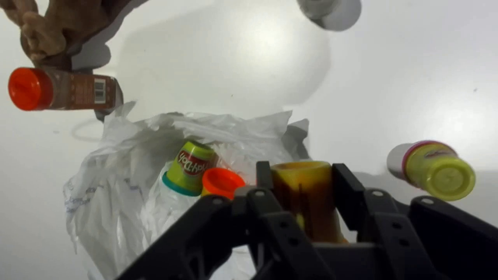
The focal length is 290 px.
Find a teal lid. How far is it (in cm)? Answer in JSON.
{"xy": [179, 187], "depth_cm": 32.3}
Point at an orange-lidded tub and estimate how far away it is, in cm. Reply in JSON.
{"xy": [223, 181], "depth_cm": 32.9}
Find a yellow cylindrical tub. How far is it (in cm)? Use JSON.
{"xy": [307, 202], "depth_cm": 14.7}
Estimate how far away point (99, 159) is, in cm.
28.7
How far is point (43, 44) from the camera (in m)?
0.320
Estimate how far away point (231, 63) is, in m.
0.333
